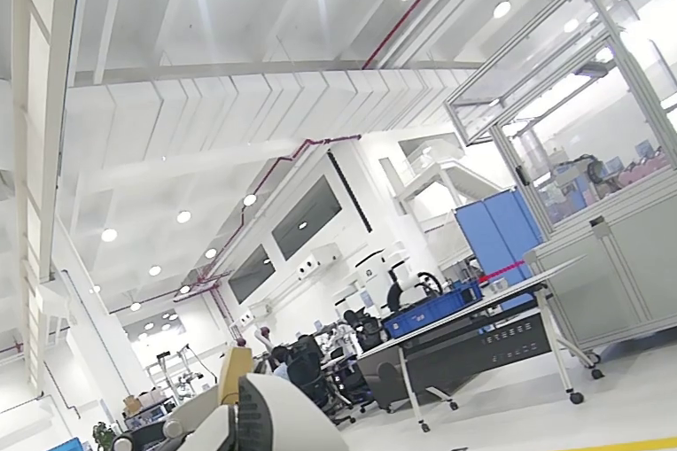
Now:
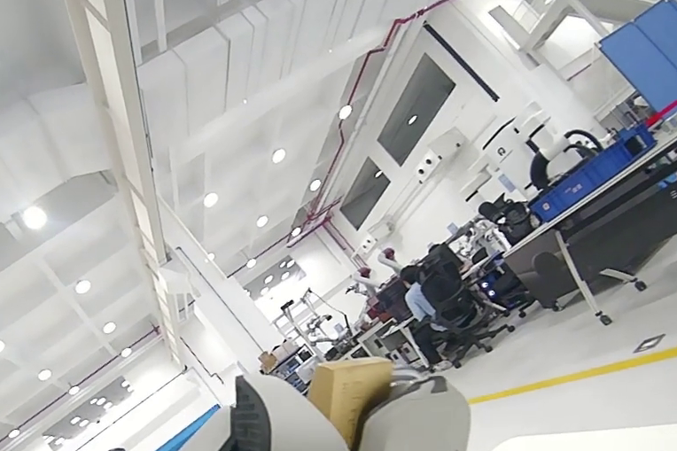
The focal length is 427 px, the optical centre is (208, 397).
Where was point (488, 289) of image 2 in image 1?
[340, 383]
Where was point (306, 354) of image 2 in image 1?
[171, 406]
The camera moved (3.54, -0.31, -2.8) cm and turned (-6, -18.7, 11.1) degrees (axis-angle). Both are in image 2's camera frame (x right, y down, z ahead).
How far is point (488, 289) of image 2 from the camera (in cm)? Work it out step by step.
In image 1: (340, 383)
Lens distortion: too large to triangulate
Depth by eye ≈ 399.7 cm
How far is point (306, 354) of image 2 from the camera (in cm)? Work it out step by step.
In image 1: (171, 406)
Lens distortion: small
With the camera's turn undone = (171, 406) rotated by (6, 18.7, -11.1) degrees = (310, 354)
Shift in x = 310 - 306 = 4 px, too small to triangulate
Depth by eye ≈ 560.2 cm
